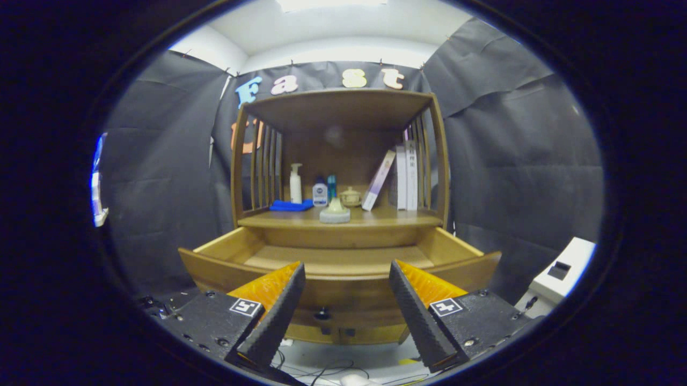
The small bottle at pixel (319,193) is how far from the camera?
Approximately 0.719 m.

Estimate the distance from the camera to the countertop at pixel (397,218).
Its depth is about 0.450 m.

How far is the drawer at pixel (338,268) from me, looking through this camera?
Approximately 0.381 m.

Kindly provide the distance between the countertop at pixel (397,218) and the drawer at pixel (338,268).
Roughly 0.211 m in a straight line.

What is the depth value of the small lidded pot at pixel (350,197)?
The depth is 0.675 m.

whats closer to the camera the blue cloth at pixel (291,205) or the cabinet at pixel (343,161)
That's the blue cloth.

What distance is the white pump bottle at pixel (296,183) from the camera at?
About 0.681 m.

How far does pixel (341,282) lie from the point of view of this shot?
Close to 0.148 m.

